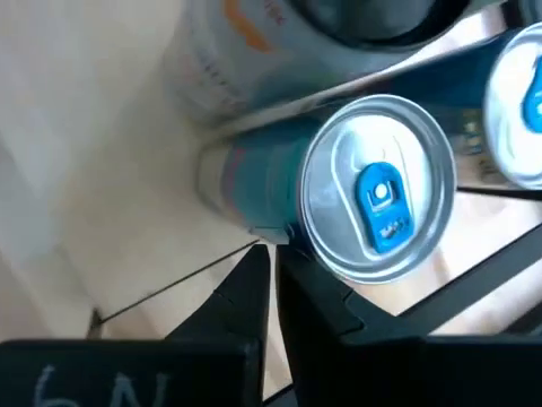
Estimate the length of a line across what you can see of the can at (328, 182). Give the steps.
True span ≈ 4.9 cm
Endpoints: (309, 114), (356, 281)
Span in the image = √((356 − 309)² + (281 − 114)²) = 173 px
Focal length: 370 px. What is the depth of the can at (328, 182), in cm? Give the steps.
Depth = focal length × true span / span in the image = 370 × 4.9 / 173 = 10.5 cm
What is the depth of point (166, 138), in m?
0.21
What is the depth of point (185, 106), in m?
0.21
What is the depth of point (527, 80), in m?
0.11
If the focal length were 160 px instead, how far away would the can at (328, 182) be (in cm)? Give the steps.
Depth = focal length × true span / span in the image = 160 × 4.9 / 173 = 4.5 cm
